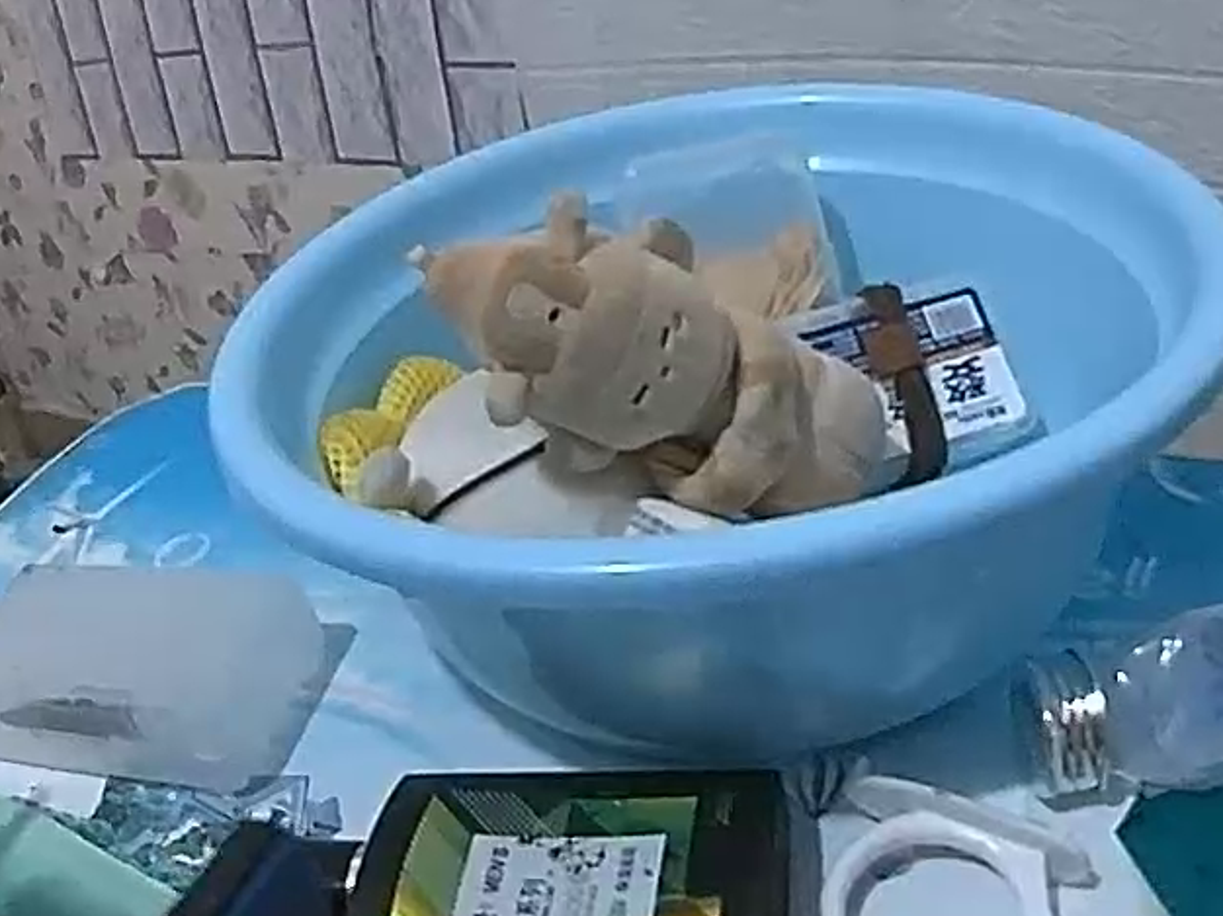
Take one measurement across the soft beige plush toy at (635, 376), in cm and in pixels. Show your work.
True span ≈ 5.1 cm
Endpoints: (566, 464), (706, 288)
Span in the image = √((706 - 566)² + (464 - 288)²) = 225 px
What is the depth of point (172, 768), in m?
0.28
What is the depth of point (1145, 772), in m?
0.25
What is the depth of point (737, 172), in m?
0.39
